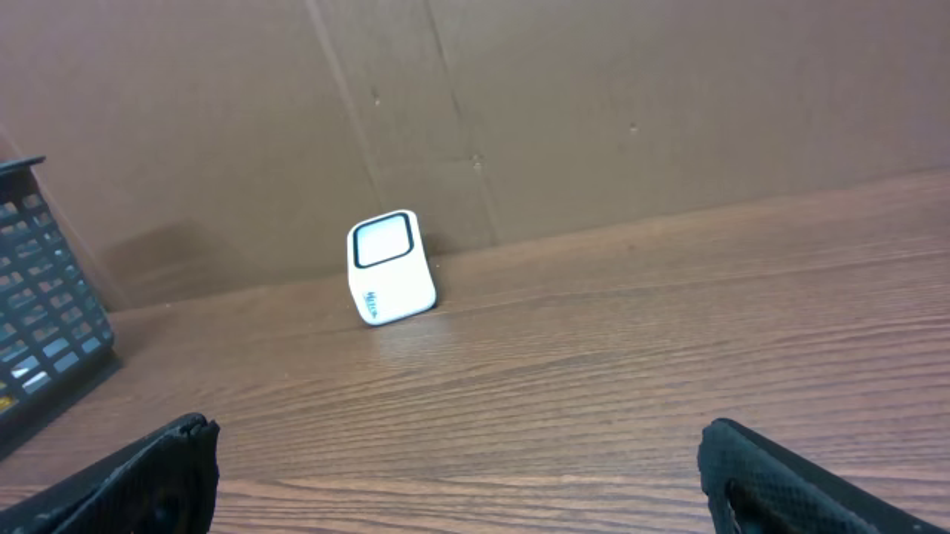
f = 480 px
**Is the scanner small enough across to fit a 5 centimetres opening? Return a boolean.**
False

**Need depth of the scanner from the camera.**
53.1 centimetres.

